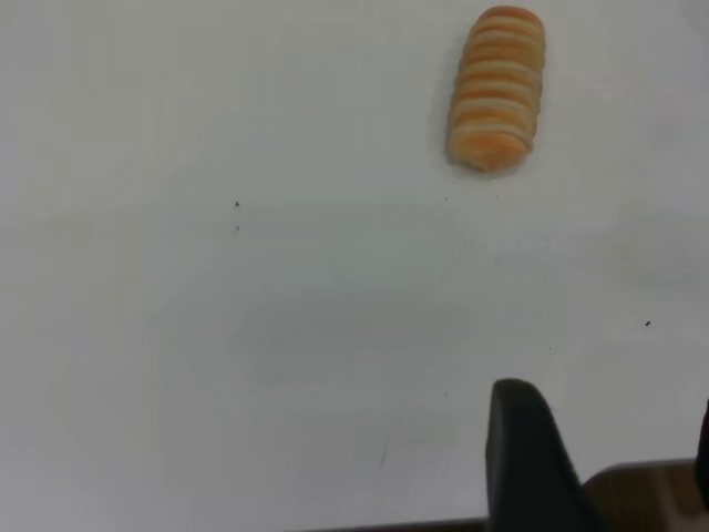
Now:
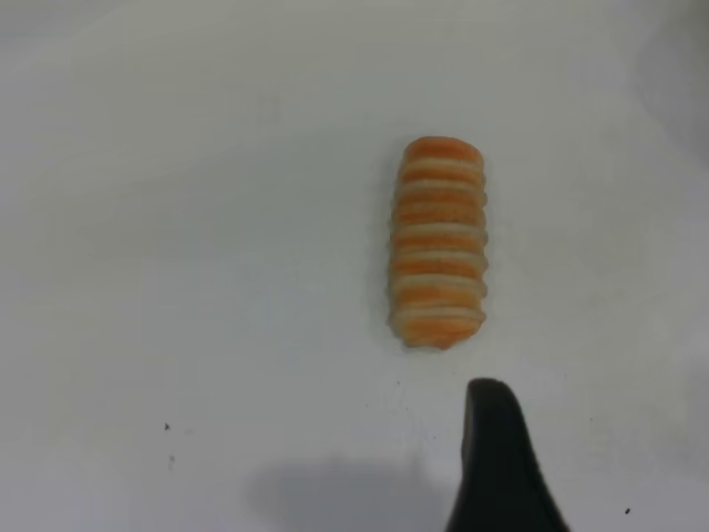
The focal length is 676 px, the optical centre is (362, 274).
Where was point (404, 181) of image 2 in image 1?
[473, 36]
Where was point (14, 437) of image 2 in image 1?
[106, 196]
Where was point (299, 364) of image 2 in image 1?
[360, 174]
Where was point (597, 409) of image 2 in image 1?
[629, 240]
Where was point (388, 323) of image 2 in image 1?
[443, 153]
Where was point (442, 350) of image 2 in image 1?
[490, 175]
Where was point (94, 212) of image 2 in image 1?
[203, 44]
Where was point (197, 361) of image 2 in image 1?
[272, 161]
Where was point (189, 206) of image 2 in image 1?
[283, 49]
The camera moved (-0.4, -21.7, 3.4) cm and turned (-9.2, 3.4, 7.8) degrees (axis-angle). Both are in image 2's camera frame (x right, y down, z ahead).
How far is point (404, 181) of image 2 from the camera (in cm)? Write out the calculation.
In image 1: (473, 36)
Lens distortion: small
With the camera's turn undone = (473, 36) rotated by (9.2, -3.4, -7.8) degrees = (396, -103)
Disparity in y = -103 - 181 = -284 px
Pixels from centre = -103 - 274 = -377 px
Depth = (focal length · move down - pixels from centre · move ahead) / disparity = (676 · (-21.7) - (-377) · 3.4) / (-284) = (-14669.2 - (-1281.8)) / (-284) = -13387.4 / (-284) = 47.1 cm
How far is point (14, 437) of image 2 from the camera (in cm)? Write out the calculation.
In image 1: (106, 196)
Lens distortion: small
With the camera's turn undone = (106, 196) rotated by (9.2, -3.4, -7.8) degrees = (35, 121)
Disparity in y = 121 - 437 = -316 px
Pixels from centre = 121 - 274 = -153 px
Depth = (focal length · move down - pixels from centre · move ahead) / disparity = (676 · (-21.7) - (-153) · 3.4) / (-316) = (-14669.2 - (-520.2)) / (-316) = -14149 / (-316) = 44.8 cm
